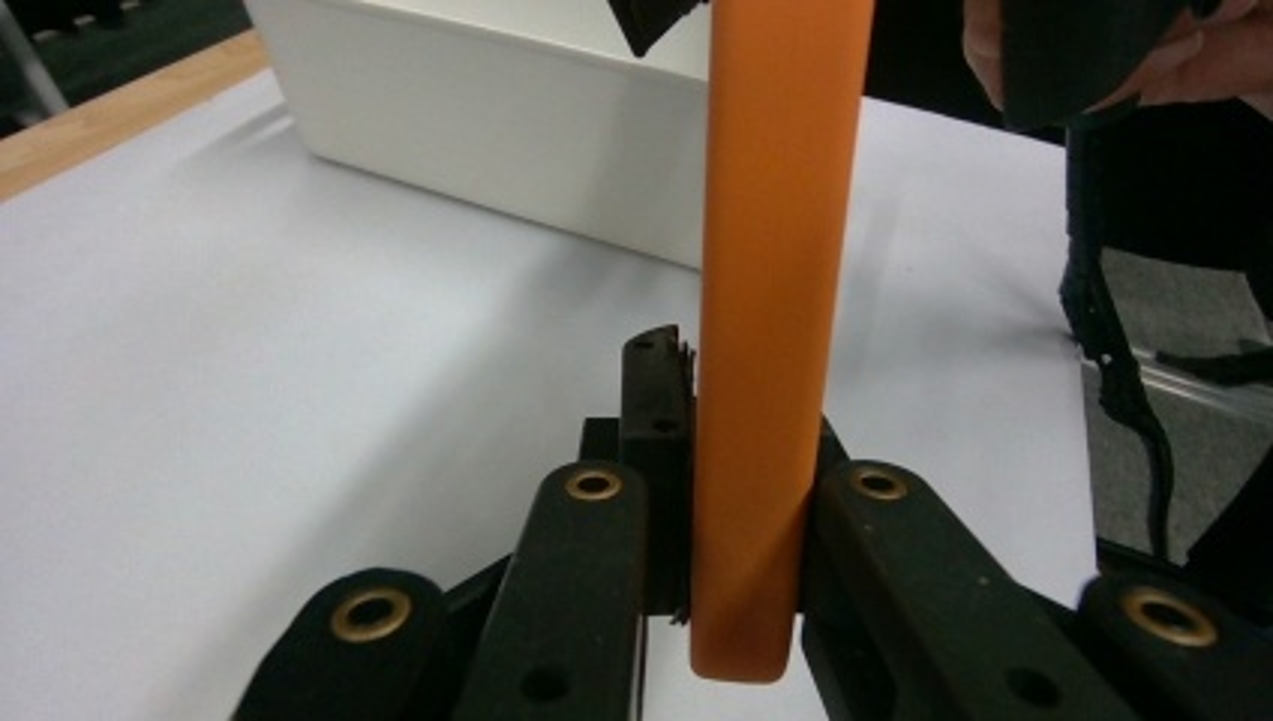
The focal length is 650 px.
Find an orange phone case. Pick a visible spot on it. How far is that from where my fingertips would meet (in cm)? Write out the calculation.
Where the fingertips would meet: pixel (692, 404), depth: about 11.4 cm
Orange phone case: pixel (788, 46), depth: about 5.9 cm
Forward = object depth - fingertip depth = 5.9 - 11.4 = -5.5 cm
Right of the fingertips: about 0.4 cm
Down from the fingertips: about -3.6 cm
Total distance = sqrt(forward^2 + right^2 + down^2) = sqrt((-5.5)^2 + 0.4^2 + (-3.6)^2) = 6.6 cm
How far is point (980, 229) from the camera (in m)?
0.35
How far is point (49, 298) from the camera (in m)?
0.28
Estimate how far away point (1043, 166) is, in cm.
40.6
